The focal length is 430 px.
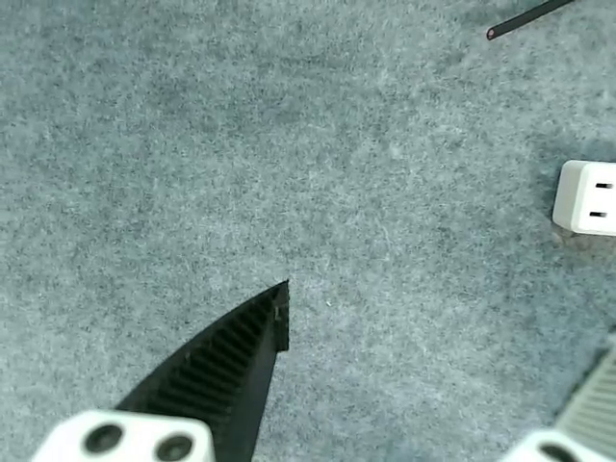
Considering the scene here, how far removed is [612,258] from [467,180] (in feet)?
0.24

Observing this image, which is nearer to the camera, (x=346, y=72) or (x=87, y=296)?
(x=346, y=72)

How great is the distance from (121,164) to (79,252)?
55 millimetres

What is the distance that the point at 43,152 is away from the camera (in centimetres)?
23.2

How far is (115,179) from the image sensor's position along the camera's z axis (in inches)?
8.98

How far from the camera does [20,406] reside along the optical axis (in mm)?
257

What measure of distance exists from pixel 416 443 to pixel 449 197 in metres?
0.13

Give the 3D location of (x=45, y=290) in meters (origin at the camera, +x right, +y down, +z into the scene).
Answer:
(-0.146, 0.033, 0.243)

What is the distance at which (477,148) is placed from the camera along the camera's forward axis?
0.20 metres

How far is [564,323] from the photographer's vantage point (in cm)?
20.6

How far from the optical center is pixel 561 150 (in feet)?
0.64

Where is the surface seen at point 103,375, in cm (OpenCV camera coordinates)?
(-11.5, 8.1, 24.6)

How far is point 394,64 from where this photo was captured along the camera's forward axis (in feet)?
0.66

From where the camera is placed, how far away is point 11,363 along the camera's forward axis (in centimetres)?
25.4

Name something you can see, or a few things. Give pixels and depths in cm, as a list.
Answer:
- outlet socket [587, 196]: 17.7 cm

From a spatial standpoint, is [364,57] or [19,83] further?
[19,83]

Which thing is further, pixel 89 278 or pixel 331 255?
pixel 89 278

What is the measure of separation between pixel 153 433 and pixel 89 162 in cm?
19.4
